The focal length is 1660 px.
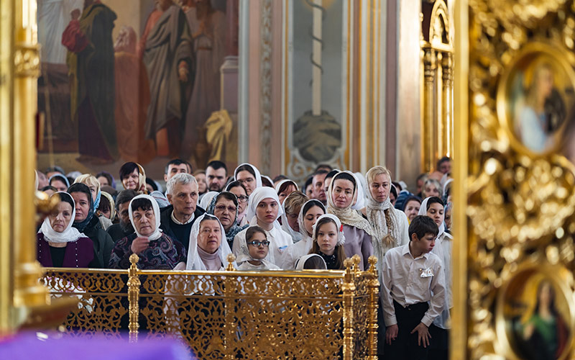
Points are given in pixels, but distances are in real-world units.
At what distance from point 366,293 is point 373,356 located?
40cm

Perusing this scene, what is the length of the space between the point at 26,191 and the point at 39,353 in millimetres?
981

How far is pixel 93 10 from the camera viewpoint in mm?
25590

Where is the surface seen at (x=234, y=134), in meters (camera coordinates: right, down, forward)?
(-0.76, -0.66, 24.02)

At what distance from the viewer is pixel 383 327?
38.8 feet

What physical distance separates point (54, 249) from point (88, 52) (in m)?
13.8

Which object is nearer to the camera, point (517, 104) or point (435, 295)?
point (517, 104)

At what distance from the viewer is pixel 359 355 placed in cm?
1049

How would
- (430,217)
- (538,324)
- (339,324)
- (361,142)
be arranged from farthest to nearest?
(361,142)
(430,217)
(339,324)
(538,324)

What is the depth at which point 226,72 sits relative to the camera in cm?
2430

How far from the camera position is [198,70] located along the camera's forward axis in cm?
2487

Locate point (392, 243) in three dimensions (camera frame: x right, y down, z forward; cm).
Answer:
(81, 49, 1286)

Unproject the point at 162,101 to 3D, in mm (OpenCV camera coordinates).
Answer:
(-1906, -1185, 25278)

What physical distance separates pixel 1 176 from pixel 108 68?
2102 cm

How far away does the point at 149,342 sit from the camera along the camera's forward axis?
12.4 feet

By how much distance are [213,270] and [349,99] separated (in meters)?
11.7

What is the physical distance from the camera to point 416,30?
23.0 metres

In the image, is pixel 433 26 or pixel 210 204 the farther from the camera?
pixel 433 26

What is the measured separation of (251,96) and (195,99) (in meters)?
1.61

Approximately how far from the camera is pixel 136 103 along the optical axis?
25.5 metres

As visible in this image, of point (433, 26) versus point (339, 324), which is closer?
point (339, 324)

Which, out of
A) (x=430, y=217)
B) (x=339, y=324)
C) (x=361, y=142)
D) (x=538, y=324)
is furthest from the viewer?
(x=361, y=142)

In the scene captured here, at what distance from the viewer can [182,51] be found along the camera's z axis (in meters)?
25.0
